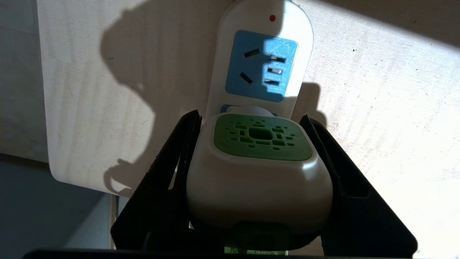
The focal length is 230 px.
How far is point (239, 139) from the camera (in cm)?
8.6
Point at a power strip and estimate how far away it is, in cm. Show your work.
Location: (264, 48)
Opposite edges: (215, 54), (306, 67)
Size in the image = sqrt((306 - 215)**2 + (67 - 54)**2) = 92 px
Physical size ~ 5.0 cm
Distance = focal length * physical size / size in the image = 230 * 5.0 / 92 = 12.5 cm
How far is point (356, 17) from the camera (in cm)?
13.9
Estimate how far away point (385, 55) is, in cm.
14.8
